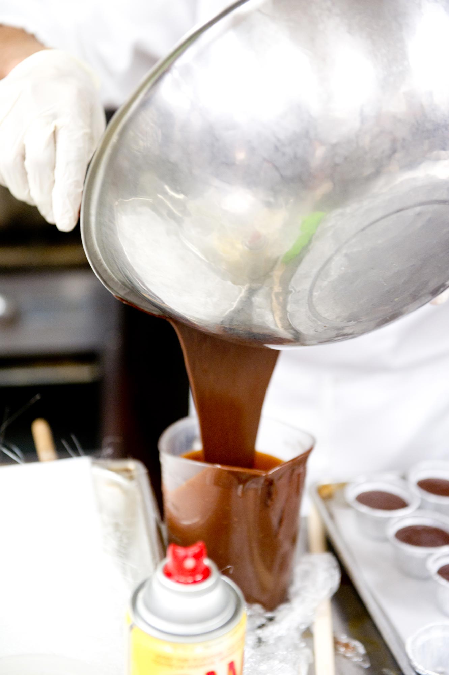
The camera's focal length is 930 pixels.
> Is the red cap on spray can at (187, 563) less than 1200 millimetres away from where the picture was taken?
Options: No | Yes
Yes
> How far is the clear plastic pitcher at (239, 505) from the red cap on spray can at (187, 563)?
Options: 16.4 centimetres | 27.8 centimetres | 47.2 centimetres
16.4 centimetres
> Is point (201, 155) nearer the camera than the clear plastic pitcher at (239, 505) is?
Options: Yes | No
Yes
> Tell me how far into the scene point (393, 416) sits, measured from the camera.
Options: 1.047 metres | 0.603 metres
1.047 metres
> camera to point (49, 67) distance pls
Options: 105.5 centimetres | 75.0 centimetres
75.0 centimetres
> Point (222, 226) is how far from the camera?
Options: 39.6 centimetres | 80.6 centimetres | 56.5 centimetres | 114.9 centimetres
56.5 centimetres
